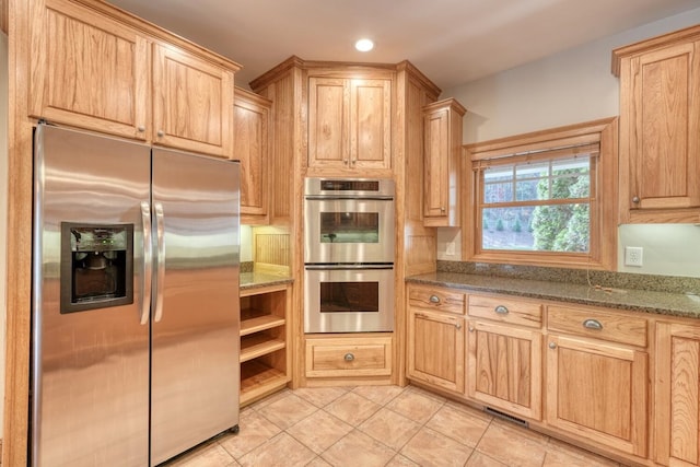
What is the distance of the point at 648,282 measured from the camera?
2.02 m

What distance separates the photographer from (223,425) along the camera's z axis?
189 centimetres

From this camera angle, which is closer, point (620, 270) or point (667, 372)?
point (667, 372)

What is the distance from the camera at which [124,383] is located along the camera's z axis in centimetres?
151

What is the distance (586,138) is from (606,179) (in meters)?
0.33

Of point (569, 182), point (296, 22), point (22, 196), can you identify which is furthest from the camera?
point (569, 182)

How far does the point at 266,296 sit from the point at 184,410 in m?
1.04

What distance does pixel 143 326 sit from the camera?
5.09ft

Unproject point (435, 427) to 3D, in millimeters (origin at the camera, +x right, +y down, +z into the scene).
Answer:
(560, 1263, 2029)

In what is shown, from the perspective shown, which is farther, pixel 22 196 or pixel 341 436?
pixel 341 436

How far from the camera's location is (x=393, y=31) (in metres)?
2.10

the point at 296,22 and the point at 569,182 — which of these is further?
the point at 569,182

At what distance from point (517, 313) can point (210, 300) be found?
6.23 ft

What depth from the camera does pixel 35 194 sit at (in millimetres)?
1312

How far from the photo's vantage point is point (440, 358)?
234 cm

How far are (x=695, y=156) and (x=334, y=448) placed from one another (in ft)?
8.38

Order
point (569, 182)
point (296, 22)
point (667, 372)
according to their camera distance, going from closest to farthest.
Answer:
point (667, 372)
point (296, 22)
point (569, 182)

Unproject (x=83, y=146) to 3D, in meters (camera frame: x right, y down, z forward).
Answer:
(-1.18, -0.39, 1.38)

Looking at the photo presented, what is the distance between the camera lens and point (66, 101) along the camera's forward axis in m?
1.42

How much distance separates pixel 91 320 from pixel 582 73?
3366 mm

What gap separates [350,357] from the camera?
8.14 feet

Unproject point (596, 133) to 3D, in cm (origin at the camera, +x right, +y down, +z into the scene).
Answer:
(175, -71, 221)

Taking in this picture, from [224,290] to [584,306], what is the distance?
2.09 meters
